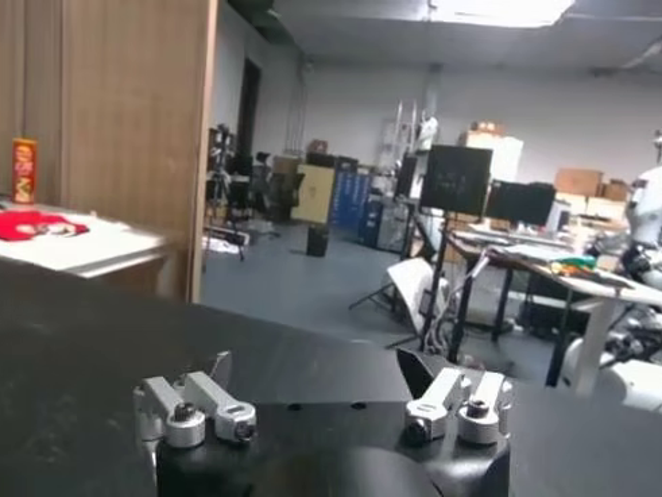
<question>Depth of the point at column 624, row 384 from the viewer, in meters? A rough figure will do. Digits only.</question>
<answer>2.4</answer>
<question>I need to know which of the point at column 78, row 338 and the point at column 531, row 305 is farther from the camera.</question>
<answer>point at column 531, row 305</answer>
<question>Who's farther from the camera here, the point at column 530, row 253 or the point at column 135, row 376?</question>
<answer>point at column 530, row 253</answer>
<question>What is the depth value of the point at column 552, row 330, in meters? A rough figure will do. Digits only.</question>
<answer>3.8</answer>
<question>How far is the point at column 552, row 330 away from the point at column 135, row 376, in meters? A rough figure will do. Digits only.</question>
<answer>3.9</answer>
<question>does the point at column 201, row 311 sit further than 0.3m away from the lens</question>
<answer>Yes.</answer>
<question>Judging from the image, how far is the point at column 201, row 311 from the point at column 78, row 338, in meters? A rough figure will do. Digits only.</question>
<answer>0.2</answer>
